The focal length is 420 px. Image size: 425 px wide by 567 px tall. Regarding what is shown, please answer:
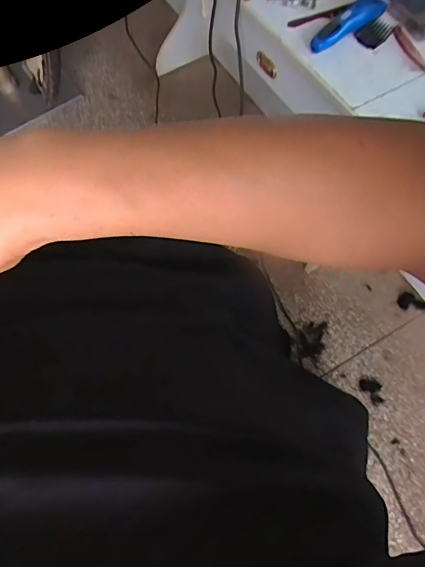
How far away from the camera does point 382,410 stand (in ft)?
4.08

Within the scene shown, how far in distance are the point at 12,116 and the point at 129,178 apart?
184.3 centimetres

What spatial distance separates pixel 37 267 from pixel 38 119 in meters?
1.36

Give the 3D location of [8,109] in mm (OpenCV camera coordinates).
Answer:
(-828, -704, 1704)

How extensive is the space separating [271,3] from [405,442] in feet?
3.79

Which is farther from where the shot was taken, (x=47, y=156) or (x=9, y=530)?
(x=9, y=530)

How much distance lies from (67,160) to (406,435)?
51.27 inches

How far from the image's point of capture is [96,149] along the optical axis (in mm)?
176

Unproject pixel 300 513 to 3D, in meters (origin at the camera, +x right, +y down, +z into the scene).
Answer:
(0.102, 0.267, 0.494)

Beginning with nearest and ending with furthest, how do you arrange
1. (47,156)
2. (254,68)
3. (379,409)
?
1. (47,156)
2. (254,68)
3. (379,409)

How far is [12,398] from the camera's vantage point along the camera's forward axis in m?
0.58

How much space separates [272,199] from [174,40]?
5.595ft

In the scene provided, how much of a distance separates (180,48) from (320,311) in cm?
119.8

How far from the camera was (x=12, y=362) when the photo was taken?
1.927 ft

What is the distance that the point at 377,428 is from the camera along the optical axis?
123.0cm

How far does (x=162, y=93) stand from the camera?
1.70 metres

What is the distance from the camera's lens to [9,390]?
1.920 ft

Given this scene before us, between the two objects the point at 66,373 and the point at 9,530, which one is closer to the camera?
the point at 9,530

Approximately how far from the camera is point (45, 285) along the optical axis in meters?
0.59

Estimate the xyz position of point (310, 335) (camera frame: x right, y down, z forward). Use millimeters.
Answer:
(307, 161, 1329)

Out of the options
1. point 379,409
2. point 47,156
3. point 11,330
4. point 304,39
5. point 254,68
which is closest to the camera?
point 47,156

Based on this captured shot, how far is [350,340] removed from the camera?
1.33 meters

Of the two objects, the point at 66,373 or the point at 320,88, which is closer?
the point at 66,373
